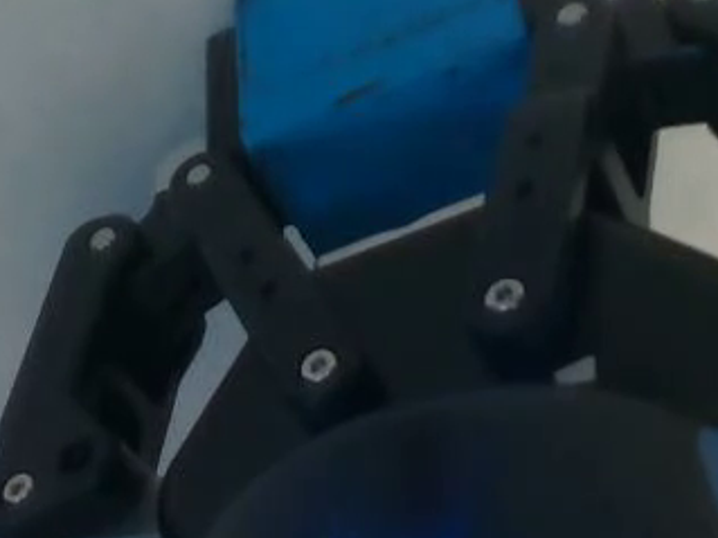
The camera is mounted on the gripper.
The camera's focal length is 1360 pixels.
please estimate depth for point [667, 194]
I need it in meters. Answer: 0.309 meters
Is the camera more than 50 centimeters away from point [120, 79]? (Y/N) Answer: N
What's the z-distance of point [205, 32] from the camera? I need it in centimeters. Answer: 26.9 centimeters
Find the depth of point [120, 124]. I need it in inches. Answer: 11.2 inches
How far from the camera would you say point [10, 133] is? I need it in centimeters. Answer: 28.3 centimeters
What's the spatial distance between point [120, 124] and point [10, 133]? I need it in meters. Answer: 0.024 meters
